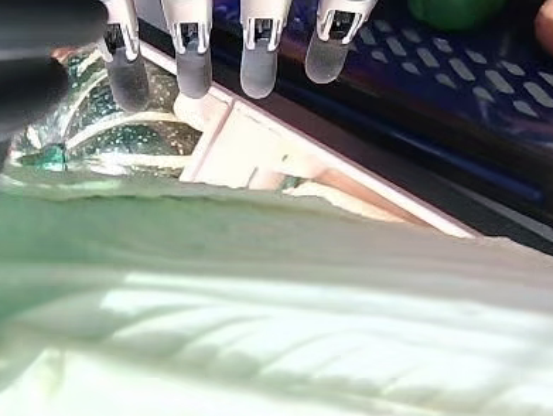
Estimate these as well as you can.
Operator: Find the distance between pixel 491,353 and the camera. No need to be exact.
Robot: roughly 10 cm
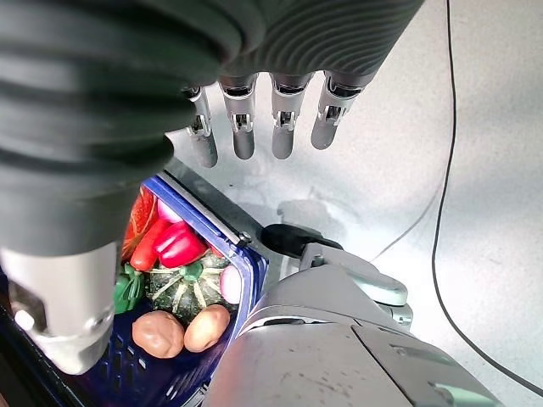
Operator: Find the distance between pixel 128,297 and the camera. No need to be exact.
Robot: roughly 50 cm
